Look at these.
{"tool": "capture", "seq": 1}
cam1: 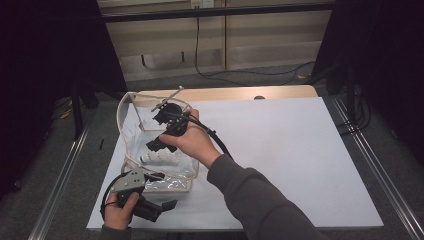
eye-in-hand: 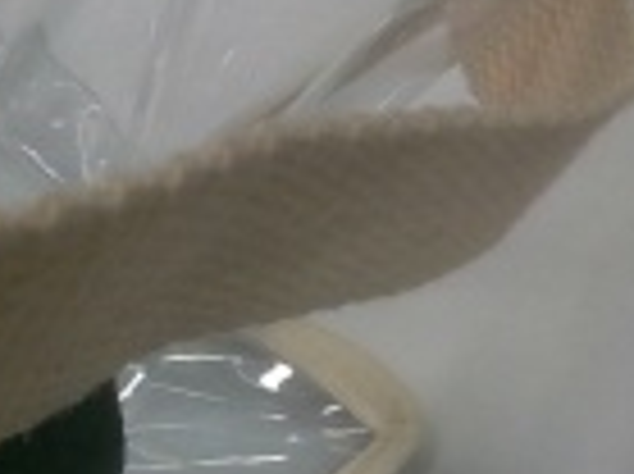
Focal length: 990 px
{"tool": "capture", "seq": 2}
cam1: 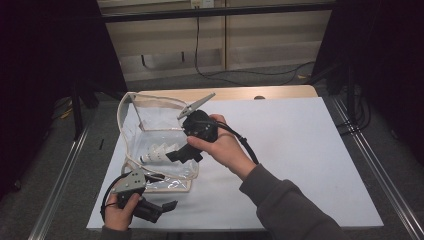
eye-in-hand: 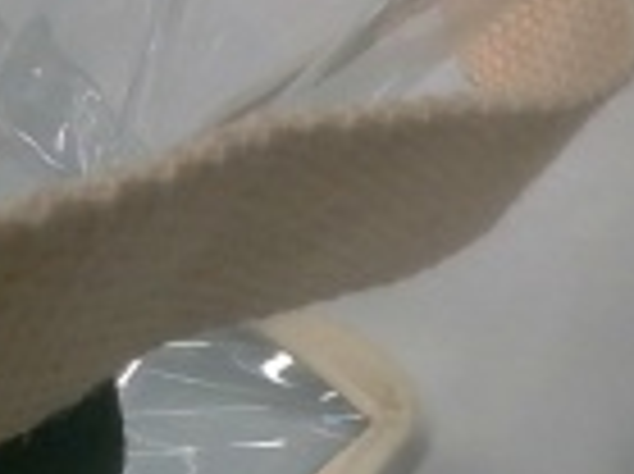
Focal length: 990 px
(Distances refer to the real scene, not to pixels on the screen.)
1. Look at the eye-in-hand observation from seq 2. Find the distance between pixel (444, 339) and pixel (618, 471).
They're about 0.045 metres apart.
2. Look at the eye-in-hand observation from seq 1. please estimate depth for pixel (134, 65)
About 0.274 metres.
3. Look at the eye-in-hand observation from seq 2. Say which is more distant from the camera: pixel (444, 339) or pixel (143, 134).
Pixel (143, 134) is the more distant one.
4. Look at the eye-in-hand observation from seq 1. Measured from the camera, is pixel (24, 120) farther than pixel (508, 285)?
Yep.
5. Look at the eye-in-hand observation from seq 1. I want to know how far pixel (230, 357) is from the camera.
The depth is 0.199 metres.
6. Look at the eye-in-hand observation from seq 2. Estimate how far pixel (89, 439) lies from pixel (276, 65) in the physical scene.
~0.203 metres
